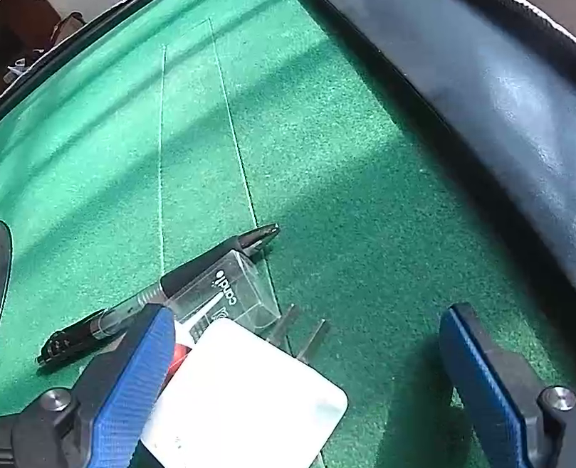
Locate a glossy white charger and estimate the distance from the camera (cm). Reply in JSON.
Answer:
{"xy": [247, 417], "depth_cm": 11.1}

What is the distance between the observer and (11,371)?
0.685ft

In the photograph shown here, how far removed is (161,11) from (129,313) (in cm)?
39.6

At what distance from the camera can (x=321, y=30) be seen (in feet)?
0.821

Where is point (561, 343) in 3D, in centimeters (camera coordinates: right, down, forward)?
(7.6, 3.3, 10.3)

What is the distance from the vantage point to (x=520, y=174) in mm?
127

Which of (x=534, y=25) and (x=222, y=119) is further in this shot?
(x=222, y=119)

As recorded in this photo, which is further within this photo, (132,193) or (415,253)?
(132,193)

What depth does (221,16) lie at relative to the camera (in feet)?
1.116

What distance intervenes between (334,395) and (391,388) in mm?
19

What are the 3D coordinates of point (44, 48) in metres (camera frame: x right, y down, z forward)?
(-1.387, -1.001, 2.027)

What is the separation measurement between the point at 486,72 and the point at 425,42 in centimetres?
4.1

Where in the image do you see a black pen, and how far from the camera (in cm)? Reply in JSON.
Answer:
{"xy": [161, 293], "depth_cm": 17.1}

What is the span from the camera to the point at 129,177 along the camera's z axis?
254mm

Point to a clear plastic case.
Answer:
(233, 289)

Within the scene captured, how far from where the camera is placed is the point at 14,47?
1981 millimetres

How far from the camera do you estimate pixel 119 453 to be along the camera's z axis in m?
0.077

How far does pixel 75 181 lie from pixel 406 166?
23.6cm

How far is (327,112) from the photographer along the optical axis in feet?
0.665
